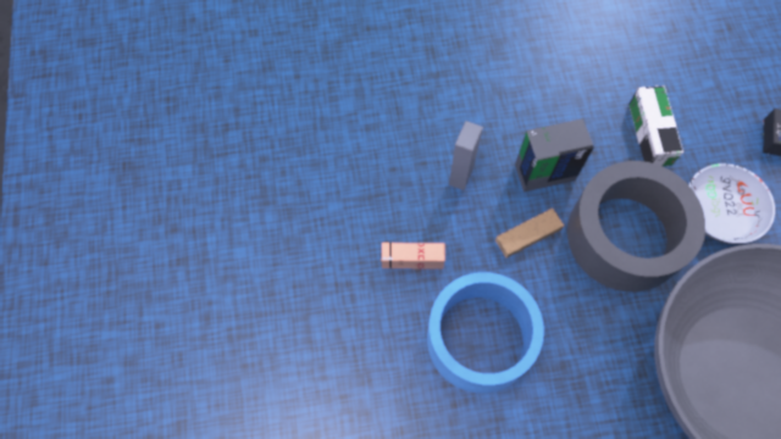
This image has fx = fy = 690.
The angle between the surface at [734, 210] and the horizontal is 0 degrees.
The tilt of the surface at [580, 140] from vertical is 90 degrees.
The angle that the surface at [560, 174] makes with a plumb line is 0 degrees.
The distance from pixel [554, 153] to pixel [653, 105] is 0.135 meters.
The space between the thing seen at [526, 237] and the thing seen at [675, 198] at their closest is 0.005 meters.
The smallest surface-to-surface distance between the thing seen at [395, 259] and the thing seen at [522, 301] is 0.025 meters.
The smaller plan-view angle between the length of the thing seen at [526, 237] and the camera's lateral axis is 28 degrees.
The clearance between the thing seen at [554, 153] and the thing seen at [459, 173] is 0.040 meters.
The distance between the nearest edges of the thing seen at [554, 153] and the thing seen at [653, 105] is 0.070 meters.
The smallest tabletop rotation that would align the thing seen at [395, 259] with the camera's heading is 88 degrees.
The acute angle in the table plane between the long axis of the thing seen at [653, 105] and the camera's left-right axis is 84 degrees.
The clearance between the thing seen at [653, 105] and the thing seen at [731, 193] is 0.022 meters.
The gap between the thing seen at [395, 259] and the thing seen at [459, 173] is 0.065 meters.
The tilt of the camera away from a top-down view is 22 degrees.
